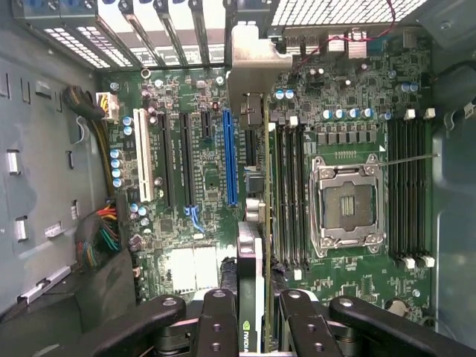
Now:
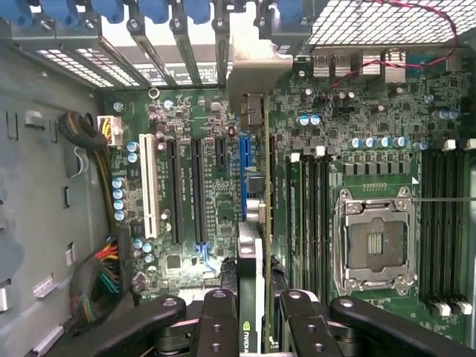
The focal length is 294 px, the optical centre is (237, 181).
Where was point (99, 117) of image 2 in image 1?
[97, 94]
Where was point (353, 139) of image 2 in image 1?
[324, 111]
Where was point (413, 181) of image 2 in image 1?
[381, 149]
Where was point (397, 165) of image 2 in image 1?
[364, 134]
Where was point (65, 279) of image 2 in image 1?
[71, 229]
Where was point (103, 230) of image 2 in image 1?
[103, 194]
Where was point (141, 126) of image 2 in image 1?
[135, 103]
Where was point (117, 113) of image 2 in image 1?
[114, 92]
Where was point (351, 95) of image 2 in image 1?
[321, 71]
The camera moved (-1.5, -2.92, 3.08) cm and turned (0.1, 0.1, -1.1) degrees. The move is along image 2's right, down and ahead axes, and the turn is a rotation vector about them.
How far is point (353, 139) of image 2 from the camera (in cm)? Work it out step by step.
Match in image 1: (324, 111)
Lens distortion: small
Without the rotation = (324, 111) rotated by (-0.1, -0.1, 1.1) degrees = (325, 113)
Shift in x = 325 - 353 = -28 px
Pixels from centre = 325 - 237 = 88 px
Depth = (focal length * move right - pixels from centre * move ahead) / shift = (294 * (-1.5) - 88 * 3.08) / (-28) = (-441 - 271.04) / (-28) = -712.04 / (-28) = 25.4 cm
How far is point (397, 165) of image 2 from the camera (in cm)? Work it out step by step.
Match in image 1: (364, 134)
Lens distortion: small
Without the rotation = (364, 134) rotated by (-0.1, -0.1, 1.1) degrees = (364, 137)
Shift in x = 364 - 397 = -33 px
Pixels from centre = 364 - 237 = 127 px
Depth = (focal length * move right - pixels from centre * move ahead) / shift = (294 * (-1.5) - 127 * 3.08) / (-33) = (-441 - 391.16) / (-33) = -832.16 / (-33) = 25.2 cm
